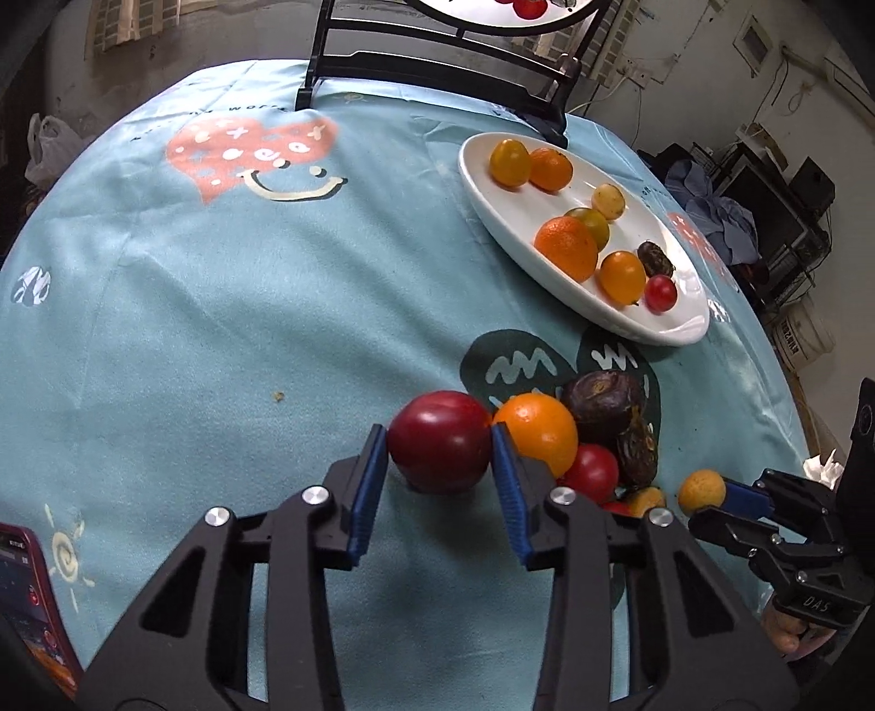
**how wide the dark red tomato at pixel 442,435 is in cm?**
3.7 cm.

